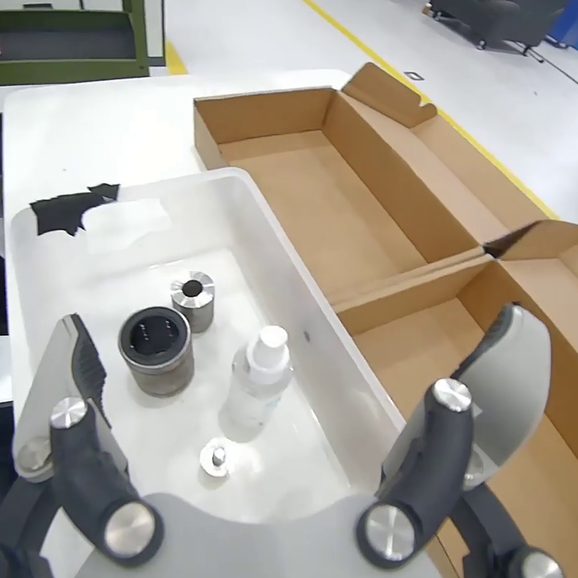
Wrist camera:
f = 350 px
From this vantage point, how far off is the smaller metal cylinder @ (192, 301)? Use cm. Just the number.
29
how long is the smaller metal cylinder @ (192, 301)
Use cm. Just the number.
5
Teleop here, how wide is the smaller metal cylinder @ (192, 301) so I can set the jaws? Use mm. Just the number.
34
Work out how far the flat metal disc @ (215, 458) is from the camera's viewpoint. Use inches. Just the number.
9
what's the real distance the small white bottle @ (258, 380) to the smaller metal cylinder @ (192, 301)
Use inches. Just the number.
4
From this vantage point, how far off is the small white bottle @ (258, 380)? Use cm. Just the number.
21
